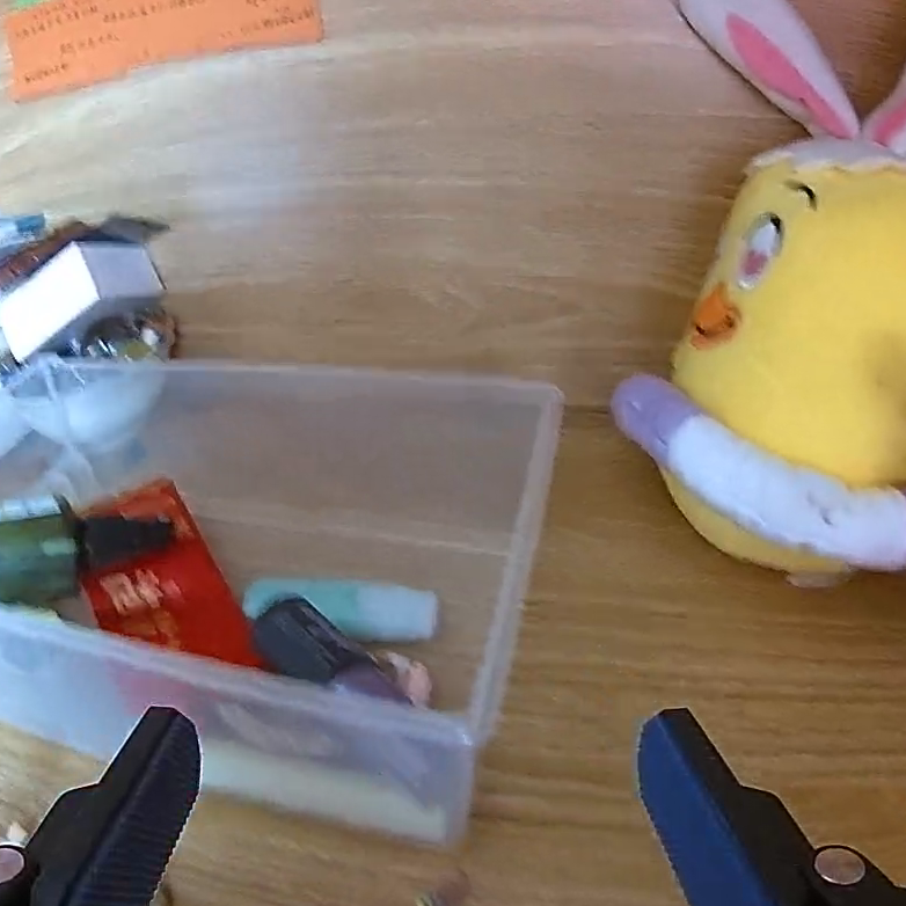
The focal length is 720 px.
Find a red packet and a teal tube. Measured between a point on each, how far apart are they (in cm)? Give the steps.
Red packet: pixel (168, 594), depth ≈ 26.8 cm
Teal tube: pixel (359, 606), depth ≈ 25.7 cm
Gap in the image plane ≈ 7.6 cm
Depth gap = 26.8 - 25.7 = 1.1 cm
Total distance = √(gap in the image plane² + depth gap²) = √(7.6² + 1.1²) = 7.7 cm
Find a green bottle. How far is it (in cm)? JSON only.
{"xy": [12, 554], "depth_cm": 22.9}
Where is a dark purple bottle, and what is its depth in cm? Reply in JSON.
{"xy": [324, 652], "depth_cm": 22.1}
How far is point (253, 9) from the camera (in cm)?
28.9
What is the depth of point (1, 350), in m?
0.374
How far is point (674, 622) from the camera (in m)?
0.267
